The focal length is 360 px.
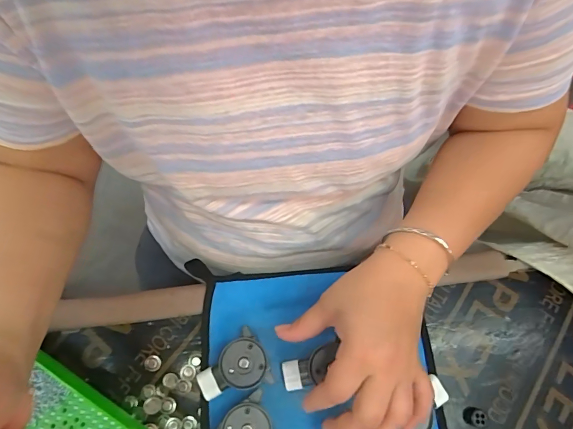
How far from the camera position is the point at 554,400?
0.35m

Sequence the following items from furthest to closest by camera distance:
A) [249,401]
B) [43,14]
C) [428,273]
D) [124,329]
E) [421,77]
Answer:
[124,329], [249,401], [428,273], [421,77], [43,14]

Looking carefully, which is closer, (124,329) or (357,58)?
(357,58)

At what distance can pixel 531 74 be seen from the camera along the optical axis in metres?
0.26

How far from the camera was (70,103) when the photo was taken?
0.25m

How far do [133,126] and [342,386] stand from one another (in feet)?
0.77

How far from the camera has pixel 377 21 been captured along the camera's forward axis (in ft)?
0.72

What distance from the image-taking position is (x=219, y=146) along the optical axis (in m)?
0.27

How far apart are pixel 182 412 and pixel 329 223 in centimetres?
22.6

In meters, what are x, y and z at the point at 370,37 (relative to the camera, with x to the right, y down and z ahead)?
(0.052, -0.110, 0.227)

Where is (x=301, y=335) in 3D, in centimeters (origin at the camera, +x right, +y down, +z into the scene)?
(1.2, 9.9, 29.1)

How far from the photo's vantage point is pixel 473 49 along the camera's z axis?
0.787ft

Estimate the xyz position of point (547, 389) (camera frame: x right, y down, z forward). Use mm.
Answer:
(256, 172, 354)

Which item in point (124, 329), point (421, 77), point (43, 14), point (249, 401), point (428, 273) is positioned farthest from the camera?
point (124, 329)

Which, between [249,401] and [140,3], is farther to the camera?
[249,401]

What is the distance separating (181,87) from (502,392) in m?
0.39

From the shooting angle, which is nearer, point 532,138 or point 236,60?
point 236,60

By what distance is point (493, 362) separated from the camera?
1.170 feet

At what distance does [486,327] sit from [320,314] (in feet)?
0.65

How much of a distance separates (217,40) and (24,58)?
0.12 m

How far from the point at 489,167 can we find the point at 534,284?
0.535 ft

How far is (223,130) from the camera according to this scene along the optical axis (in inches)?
10.31

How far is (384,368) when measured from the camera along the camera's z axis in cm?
24.8
